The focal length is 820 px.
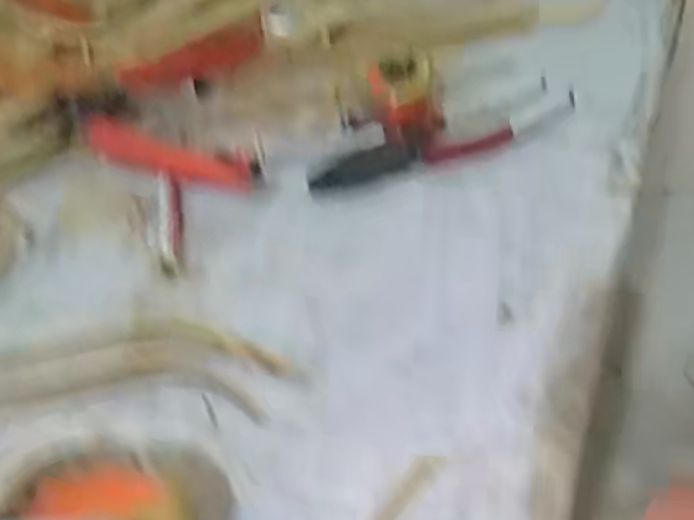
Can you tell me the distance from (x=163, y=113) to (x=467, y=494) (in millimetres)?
340

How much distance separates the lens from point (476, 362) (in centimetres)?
43.0

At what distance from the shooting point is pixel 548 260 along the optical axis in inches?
18.93

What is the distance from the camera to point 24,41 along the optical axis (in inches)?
24.07

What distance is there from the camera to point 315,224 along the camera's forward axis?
18.94 inches

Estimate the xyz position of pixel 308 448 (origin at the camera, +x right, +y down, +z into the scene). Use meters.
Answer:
(-0.019, 0.091, 0.396)

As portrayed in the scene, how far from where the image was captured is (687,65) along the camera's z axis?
1.370m

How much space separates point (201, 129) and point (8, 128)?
0.422 ft

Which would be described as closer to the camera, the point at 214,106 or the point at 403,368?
the point at 403,368

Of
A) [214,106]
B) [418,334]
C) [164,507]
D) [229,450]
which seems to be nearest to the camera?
[164,507]

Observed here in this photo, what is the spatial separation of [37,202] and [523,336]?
30.7 centimetres

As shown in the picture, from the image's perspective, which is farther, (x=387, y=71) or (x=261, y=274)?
(x=387, y=71)

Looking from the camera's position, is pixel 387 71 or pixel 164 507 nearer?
pixel 164 507

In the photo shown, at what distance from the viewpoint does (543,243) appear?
48.8 centimetres

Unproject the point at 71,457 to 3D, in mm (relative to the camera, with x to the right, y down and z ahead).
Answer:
(-118, 84, 349)

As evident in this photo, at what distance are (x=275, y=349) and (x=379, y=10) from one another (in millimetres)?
350

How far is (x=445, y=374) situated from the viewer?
0.425 metres

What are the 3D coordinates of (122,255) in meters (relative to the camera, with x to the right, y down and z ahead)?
(-0.132, -0.003, 0.483)

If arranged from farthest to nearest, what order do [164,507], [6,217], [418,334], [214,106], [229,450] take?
[214,106]
[6,217]
[418,334]
[229,450]
[164,507]

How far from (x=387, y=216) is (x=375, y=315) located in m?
0.070

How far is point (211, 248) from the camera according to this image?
0.482 metres

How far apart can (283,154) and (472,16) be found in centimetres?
23.0

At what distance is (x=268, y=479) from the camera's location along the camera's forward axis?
0.386 m
